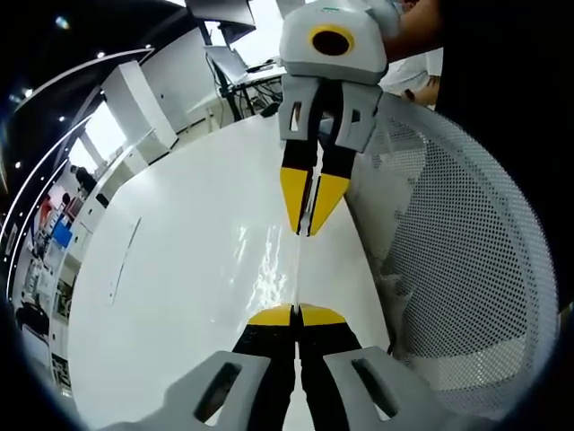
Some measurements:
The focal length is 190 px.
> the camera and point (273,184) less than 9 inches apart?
no
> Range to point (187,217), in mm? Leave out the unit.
394
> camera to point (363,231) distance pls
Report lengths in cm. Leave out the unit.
28.1
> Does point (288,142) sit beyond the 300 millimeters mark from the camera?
no
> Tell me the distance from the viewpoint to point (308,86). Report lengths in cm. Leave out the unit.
13.3
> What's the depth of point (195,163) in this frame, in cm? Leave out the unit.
57.5
